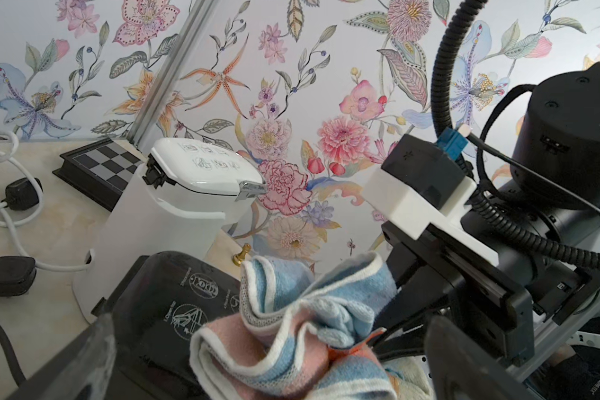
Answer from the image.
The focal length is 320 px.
Prompt: hey which is nearer the gripper tips, the black plug at pixel (9, 275) or the cloth at pixel (287, 368)?
Response: The cloth.

Prompt: If the end effector travels 360 mm straight along where it's pointed, does it stop short of the white machine at pixel (196, 186)? Return a boolean.
Response: False

Prompt: Give me the side offset to the white machine at pixel (196, 186), measured from the fingertips.
Response: 89 mm left.

